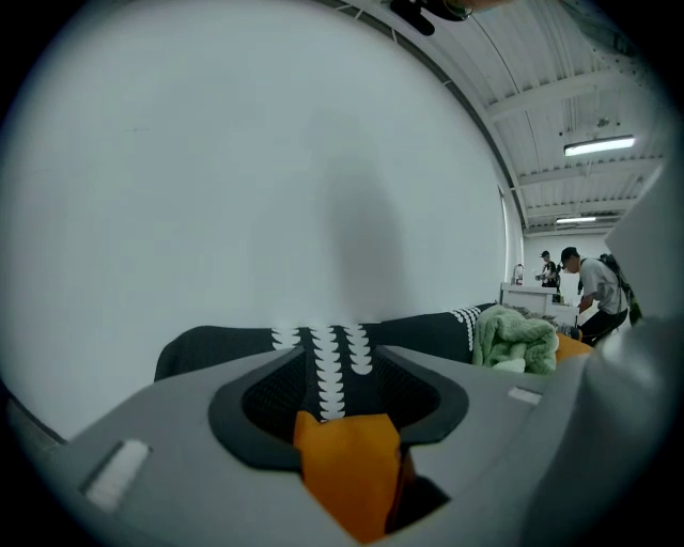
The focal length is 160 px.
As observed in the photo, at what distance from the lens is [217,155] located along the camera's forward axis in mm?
215

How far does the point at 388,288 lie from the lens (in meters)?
0.409

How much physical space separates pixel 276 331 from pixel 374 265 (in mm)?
260

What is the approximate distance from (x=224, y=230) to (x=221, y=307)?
0.428 ft

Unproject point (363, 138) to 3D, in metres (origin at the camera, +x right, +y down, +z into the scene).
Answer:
(0.060, -0.374, 0.373)

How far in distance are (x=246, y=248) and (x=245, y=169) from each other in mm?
151

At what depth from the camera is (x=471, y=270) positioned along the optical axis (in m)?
0.696

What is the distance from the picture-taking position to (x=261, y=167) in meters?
0.258

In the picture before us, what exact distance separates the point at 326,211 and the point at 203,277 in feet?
0.857

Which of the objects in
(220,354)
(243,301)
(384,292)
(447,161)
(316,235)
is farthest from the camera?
(447,161)

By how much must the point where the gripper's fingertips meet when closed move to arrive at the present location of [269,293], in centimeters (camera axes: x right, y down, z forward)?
(-13.7, -1.5, 16.3)

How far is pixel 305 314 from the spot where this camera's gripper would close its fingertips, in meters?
0.213

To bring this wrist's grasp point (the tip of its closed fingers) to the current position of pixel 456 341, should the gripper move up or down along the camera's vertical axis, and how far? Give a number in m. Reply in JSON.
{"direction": "down", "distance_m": 0.179}

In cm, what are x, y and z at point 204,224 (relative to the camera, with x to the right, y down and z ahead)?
(-23.0, -7.9, 21.7)

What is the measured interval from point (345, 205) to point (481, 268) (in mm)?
908

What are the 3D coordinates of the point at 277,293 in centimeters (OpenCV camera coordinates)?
(-11.8, 3.9, 28.0)

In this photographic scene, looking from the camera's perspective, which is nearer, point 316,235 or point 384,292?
point 316,235

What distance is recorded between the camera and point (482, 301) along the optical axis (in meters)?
0.779

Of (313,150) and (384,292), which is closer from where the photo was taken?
(313,150)

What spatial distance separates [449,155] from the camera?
634 millimetres

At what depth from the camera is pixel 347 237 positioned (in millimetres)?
350

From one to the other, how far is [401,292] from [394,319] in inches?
3.16

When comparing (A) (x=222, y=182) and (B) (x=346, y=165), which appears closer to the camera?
(A) (x=222, y=182)

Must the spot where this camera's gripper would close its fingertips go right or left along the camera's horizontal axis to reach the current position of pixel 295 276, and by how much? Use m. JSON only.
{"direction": "left", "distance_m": 0.096}

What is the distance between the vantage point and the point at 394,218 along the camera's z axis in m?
0.421

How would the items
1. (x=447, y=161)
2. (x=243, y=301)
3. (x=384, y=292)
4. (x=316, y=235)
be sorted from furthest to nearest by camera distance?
(x=447, y=161), (x=384, y=292), (x=316, y=235), (x=243, y=301)

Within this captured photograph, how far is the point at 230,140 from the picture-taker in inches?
8.78
